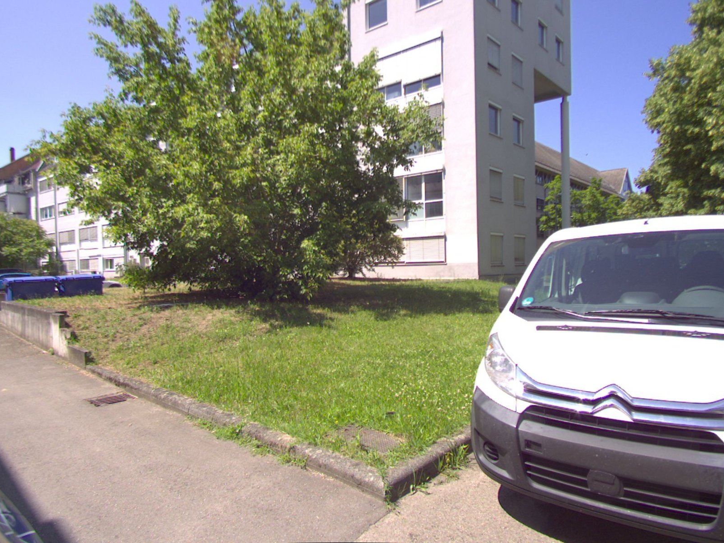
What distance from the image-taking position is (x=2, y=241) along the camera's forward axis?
44.5 m

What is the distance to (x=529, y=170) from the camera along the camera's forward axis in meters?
25.0

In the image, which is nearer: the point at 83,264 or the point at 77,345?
the point at 77,345

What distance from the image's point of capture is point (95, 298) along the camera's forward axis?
1394 cm

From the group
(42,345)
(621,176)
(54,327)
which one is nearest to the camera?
(54,327)

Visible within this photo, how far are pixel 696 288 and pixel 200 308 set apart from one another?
32.4 feet

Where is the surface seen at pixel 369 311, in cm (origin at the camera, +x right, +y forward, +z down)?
(17, 1038, 90)

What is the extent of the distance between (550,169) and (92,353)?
56026 millimetres

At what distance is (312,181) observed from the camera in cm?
917

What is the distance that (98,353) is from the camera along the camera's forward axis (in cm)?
778

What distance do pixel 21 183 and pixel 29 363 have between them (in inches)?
2355

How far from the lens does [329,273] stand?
365 inches

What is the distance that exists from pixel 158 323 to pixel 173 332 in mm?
725

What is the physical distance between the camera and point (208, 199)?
27.2 ft

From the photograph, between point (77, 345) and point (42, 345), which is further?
point (42, 345)

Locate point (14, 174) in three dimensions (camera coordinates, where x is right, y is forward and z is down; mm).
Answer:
(-48550, 61379, -13124)

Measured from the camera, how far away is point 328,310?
10285 mm

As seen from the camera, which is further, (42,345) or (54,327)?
(42,345)

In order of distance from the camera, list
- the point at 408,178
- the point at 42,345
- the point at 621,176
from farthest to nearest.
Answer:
the point at 621,176 → the point at 408,178 → the point at 42,345

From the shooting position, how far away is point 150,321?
9009mm

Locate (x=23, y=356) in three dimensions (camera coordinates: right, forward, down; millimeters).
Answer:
(-7259, 9435, 1777)

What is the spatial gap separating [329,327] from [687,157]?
51.3 feet

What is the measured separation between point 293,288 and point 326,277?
120 centimetres
